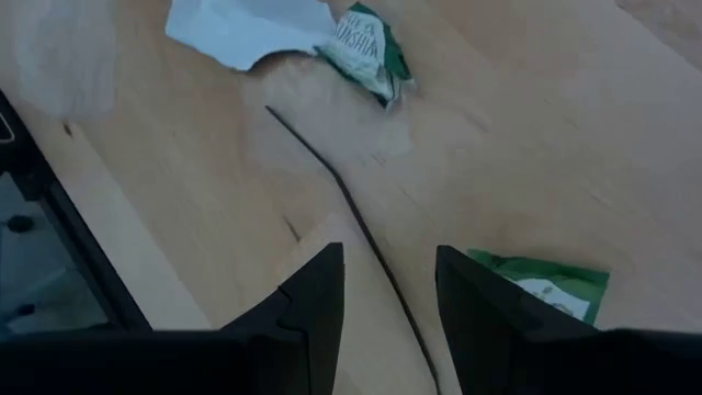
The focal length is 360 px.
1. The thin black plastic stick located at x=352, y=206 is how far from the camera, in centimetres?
About 15.6 centimetres
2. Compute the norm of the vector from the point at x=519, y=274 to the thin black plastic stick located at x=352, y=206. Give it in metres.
About 0.071 metres
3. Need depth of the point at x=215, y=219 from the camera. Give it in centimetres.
About 17.6 centimetres
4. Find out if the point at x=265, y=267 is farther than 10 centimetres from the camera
Yes
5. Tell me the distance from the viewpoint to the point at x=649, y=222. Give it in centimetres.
About 12.5 centimetres
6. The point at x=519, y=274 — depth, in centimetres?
About 13.2 centimetres
